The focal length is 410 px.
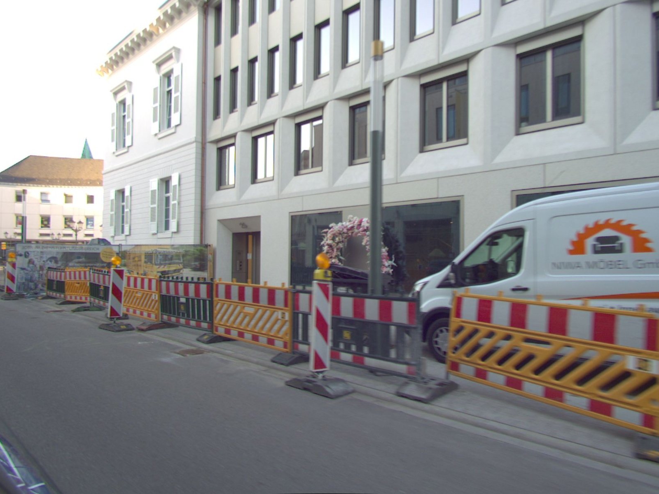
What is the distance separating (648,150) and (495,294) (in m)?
5.90

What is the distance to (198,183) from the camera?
18615mm

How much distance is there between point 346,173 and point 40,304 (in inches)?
432

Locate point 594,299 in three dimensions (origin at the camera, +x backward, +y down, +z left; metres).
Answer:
(-4.09, 0.51, -2.63)

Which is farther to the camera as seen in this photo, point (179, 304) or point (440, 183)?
point (440, 183)

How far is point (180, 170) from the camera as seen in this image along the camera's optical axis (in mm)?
19393

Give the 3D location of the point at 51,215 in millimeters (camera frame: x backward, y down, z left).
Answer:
(-62932, -4634, 42637)

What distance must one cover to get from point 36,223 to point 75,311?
63.5 m

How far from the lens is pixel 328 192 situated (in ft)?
44.4

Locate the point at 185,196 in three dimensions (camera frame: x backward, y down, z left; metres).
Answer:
(-19.01, -2.30, 6.68)

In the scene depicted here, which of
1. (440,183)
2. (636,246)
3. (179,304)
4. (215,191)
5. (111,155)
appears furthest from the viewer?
(111,155)

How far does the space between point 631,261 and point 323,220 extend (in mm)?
34021

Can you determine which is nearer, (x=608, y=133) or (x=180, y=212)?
(x=608, y=133)

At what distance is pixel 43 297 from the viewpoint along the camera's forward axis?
15456 mm

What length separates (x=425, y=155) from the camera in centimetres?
1143

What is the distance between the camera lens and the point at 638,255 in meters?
4.58

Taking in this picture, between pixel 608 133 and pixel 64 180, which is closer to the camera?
pixel 608 133

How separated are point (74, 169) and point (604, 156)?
76.9 metres

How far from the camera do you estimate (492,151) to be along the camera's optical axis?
9924mm

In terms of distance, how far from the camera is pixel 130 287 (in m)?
9.41

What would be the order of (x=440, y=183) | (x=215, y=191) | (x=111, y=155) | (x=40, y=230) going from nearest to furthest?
(x=440, y=183) → (x=215, y=191) → (x=111, y=155) → (x=40, y=230)

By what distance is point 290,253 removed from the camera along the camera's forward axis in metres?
14.7

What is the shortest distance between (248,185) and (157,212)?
681 centimetres
